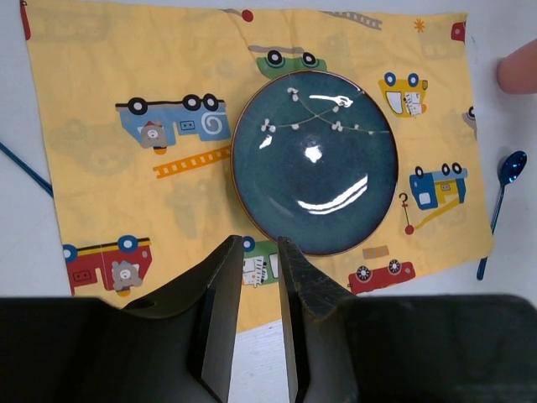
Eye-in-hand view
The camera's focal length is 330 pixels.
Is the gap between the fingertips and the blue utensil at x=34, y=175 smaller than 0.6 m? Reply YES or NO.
YES.

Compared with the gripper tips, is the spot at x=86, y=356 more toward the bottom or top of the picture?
Bottom.

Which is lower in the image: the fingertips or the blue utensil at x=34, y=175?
The fingertips.

